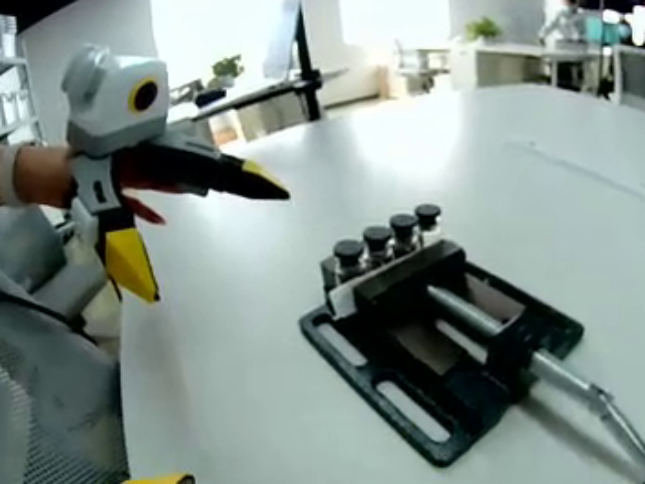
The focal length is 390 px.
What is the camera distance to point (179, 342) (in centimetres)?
29.8

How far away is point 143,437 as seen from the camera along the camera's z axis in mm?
222

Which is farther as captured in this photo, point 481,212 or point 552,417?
point 481,212

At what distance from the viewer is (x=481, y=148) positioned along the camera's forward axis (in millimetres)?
537

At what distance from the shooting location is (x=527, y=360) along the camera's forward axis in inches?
6.34

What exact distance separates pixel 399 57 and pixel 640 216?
419.5 cm

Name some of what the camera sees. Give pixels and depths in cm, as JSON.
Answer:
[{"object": "vise", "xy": [433, 368], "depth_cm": 19.1}]

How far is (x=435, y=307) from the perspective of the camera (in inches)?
8.81

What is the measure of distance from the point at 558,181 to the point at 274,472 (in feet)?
1.41

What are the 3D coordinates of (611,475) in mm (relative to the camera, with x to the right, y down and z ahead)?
(138, 113, 125)

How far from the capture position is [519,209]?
0.36 metres

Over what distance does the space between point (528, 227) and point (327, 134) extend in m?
0.50

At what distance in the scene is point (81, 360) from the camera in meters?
0.27

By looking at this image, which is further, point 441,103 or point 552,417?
point 441,103

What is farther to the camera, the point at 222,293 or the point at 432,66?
the point at 432,66

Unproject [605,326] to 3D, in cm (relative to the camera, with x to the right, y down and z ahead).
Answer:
(19.0, 5.2, 20.6)

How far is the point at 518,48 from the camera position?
329.1 cm

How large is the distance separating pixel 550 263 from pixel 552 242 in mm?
36
